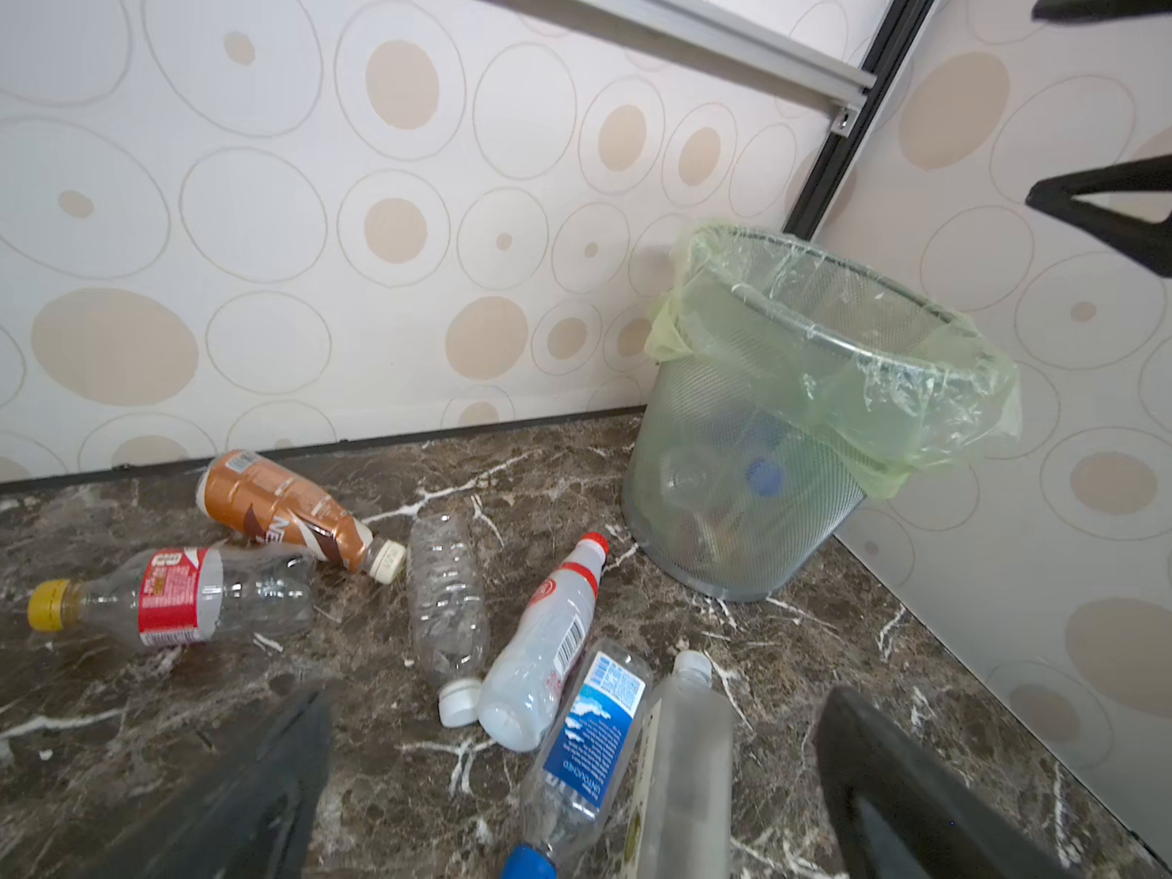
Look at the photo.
### If the frosted bottle near column 684, row 760 is handed over to where the brown bottle near column 285, row 506 sits, which way does it travel in the image, right or left?
Left

### Which side of the blue-labelled bottle near column 589, row 731, left or right as the camera sees it, would you poke so that it slides closer to the brown bottle near column 285, row 506?
Right

### With pixel x increasing to the right, is the yellow-capped bottle near column 179, row 598's x-coordinate minus the image centre's x negative or positive?
Negative

